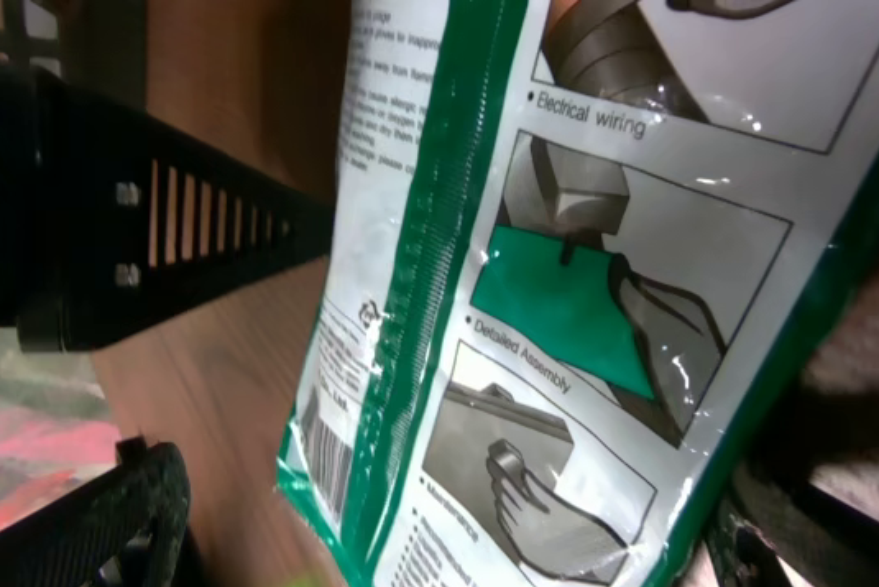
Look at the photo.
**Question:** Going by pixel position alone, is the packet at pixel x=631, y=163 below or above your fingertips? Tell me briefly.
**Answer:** In the camera image, the packet at pixel x=631, y=163 is above the fingertips.

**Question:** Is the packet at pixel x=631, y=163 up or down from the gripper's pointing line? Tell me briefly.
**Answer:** Go up.

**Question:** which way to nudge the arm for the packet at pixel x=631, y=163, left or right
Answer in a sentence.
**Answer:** In the photo, the packet at pixel x=631, y=163 is found to the right of the gripper.

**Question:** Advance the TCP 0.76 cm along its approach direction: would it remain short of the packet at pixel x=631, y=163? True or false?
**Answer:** true

